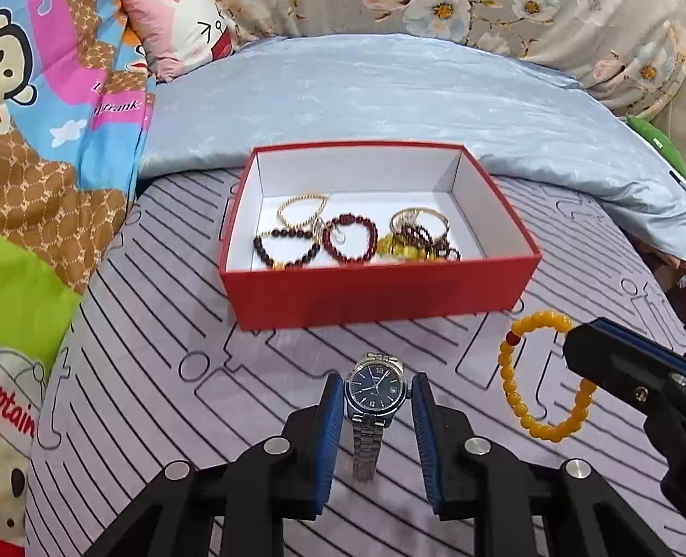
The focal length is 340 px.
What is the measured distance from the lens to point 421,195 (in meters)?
0.371

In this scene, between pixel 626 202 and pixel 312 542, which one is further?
pixel 626 202

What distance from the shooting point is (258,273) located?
203 millimetres

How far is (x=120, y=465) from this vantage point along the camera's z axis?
170 millimetres

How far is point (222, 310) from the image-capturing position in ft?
0.863

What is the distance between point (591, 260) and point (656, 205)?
30.9 cm

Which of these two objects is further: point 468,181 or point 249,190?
point 468,181

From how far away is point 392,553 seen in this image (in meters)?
0.146

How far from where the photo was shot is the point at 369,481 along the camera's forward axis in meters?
0.177

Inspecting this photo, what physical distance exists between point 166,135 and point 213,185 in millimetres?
148

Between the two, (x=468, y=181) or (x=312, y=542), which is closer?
(x=312, y=542)

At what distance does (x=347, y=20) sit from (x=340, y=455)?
1.164 m

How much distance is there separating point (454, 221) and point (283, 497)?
32.9 centimetres

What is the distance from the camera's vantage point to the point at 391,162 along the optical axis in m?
0.348

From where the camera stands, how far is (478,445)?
0.234 ft

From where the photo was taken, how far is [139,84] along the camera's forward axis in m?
0.478

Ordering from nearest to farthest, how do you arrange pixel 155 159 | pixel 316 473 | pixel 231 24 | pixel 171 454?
pixel 316 473
pixel 171 454
pixel 155 159
pixel 231 24

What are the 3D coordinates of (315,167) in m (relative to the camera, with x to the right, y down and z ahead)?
(-0.031, -0.119, 0.346)

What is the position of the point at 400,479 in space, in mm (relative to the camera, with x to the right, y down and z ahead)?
(33, 124, 178)

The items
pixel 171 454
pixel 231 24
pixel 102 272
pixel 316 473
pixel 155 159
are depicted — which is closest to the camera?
pixel 316 473

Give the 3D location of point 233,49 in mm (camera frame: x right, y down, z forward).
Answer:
(-370, -739, 860)

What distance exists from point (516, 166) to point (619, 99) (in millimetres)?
1002

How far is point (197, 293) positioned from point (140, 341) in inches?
2.59
